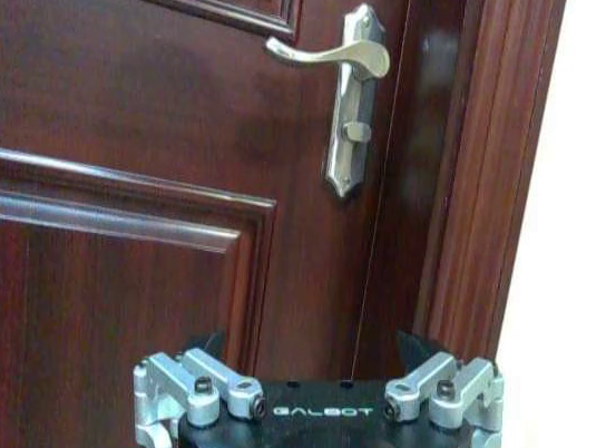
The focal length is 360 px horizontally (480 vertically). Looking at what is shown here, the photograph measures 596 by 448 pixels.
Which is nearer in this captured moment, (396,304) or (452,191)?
(452,191)

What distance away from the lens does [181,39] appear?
357 millimetres

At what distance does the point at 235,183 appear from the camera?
38.6cm

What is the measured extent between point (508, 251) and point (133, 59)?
375 mm

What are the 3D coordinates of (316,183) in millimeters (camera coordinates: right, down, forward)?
(21, -34, 402)

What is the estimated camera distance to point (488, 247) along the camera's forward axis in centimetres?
32.0

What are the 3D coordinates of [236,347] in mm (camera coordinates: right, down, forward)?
(-69, 104, 406)

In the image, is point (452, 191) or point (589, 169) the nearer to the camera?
point (452, 191)

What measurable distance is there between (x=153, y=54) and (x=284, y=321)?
254mm

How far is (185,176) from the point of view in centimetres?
37.5

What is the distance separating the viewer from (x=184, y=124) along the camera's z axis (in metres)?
0.367

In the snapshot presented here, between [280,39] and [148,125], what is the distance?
0.491 feet

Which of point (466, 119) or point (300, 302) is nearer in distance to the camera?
point (466, 119)

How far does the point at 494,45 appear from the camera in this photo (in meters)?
0.300

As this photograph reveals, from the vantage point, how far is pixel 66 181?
0.354 metres

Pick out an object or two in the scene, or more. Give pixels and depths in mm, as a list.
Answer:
- silver lever handle [362,57]: 342 mm

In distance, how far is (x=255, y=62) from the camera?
0.374 metres

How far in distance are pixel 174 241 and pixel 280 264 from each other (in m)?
0.115
